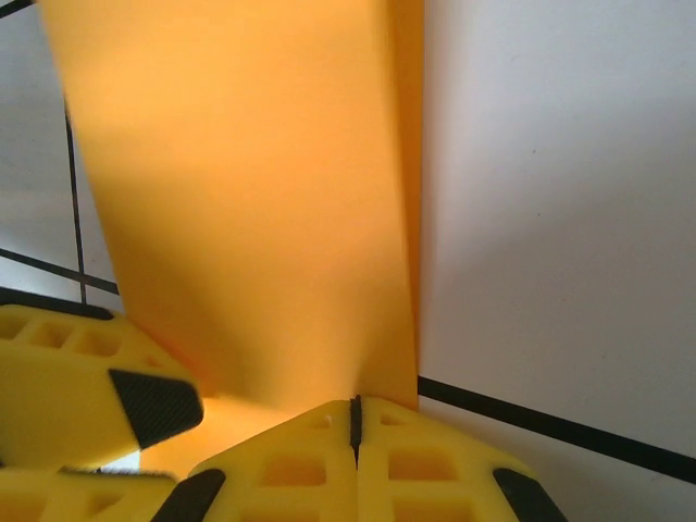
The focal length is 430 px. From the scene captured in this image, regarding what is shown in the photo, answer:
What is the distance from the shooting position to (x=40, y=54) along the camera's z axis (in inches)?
6.14

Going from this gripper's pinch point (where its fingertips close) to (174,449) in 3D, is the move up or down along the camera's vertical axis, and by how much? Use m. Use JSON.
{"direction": "down", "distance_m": 0.026}

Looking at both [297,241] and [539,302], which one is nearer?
[539,302]

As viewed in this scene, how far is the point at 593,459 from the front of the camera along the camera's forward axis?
70 millimetres

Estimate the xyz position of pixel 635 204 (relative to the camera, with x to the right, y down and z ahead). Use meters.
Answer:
(0.042, -0.009, 0.062)

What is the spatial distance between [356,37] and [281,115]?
2.3 cm

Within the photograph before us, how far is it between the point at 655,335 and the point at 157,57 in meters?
0.119

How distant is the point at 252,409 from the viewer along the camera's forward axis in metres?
0.117

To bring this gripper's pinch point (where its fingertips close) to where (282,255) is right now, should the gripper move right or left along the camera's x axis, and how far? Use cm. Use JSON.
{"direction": "left", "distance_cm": 1.7}

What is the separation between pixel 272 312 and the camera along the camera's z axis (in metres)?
0.106

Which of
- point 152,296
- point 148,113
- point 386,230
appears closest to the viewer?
point 386,230

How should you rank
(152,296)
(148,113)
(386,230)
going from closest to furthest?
(386,230)
(148,113)
(152,296)

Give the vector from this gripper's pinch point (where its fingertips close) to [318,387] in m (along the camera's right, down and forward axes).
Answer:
(-0.009, -0.005, 0.010)

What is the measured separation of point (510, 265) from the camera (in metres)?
0.073

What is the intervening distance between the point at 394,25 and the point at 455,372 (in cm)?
6.4

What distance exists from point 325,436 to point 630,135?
0.219 ft

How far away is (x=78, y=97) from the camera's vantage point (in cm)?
12.1

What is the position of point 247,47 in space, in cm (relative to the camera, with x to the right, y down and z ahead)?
(-2.2, -4.7, 9.3)

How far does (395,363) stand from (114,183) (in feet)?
0.315

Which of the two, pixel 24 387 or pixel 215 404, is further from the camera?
pixel 215 404

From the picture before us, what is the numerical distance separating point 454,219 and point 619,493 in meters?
0.052

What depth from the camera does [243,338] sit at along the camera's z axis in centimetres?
11.4

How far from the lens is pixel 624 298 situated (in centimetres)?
6.4

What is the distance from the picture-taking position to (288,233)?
99mm

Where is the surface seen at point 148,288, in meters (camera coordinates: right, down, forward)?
(-0.061, 0.007, 0.132)

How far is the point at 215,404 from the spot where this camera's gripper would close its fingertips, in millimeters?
53

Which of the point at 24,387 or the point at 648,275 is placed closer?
the point at 648,275
